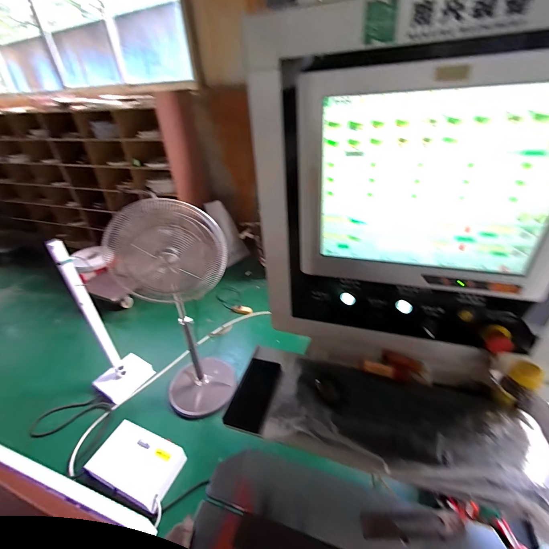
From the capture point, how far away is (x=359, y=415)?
1.729 feet

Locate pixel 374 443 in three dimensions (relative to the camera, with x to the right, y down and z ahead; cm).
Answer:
(17.4, 29.4, 49.9)

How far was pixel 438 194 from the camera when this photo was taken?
456 millimetres

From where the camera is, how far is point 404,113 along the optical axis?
0.415 m

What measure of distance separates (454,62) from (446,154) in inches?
4.44

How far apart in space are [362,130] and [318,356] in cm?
47.3

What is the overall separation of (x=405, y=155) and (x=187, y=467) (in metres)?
1.897

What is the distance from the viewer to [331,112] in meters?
0.446

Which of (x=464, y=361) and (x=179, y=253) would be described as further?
(x=179, y=253)

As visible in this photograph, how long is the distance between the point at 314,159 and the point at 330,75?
0.391 feet

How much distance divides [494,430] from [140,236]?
3.994ft

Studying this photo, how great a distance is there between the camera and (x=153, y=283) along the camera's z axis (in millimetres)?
1342

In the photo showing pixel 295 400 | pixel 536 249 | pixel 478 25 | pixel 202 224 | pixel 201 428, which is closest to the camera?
pixel 478 25

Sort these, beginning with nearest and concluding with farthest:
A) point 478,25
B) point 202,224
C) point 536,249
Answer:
point 478,25, point 536,249, point 202,224

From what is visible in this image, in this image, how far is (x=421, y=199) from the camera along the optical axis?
0.467 m

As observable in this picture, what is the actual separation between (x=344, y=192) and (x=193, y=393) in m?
1.703

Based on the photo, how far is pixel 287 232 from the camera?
1.911 ft

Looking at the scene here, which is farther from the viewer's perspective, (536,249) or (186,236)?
(186,236)

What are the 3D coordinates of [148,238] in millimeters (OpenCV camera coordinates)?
(-523, -151, 1193)

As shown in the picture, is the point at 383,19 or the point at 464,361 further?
the point at 464,361

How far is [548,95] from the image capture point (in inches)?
14.07

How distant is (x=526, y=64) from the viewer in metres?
0.350

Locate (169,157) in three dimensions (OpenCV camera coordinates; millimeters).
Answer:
(-938, -1050, 2580)
